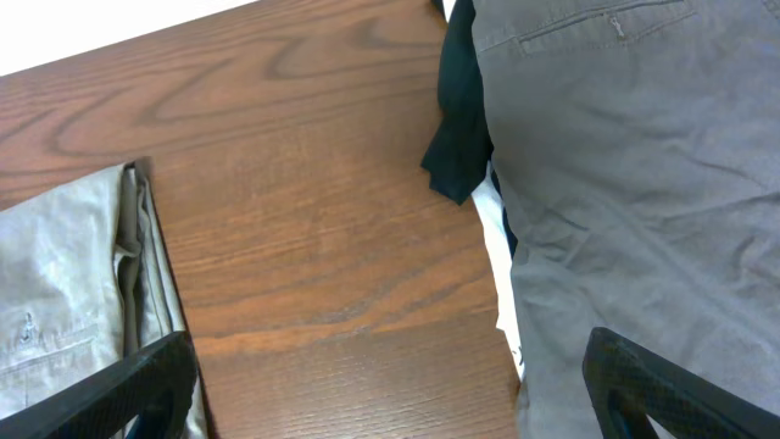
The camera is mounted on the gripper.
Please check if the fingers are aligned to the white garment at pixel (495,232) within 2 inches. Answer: No
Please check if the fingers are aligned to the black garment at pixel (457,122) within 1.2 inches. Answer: No
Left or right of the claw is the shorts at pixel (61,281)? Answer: Left
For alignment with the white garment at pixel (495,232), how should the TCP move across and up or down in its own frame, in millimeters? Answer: Right: 79 millimeters, down: 60 millimeters
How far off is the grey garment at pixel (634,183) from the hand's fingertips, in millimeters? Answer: Around 239 millimeters
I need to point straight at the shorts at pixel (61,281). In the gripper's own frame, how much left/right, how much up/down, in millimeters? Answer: Left: 297 millimeters, down: 129 millimeters
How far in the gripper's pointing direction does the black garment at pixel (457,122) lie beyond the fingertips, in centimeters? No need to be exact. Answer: Around 25 centimeters
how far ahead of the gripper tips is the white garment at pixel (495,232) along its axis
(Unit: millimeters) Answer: Around 190 millimeters
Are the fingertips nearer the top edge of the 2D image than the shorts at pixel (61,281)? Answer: No
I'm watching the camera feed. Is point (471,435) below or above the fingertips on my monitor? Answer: Below
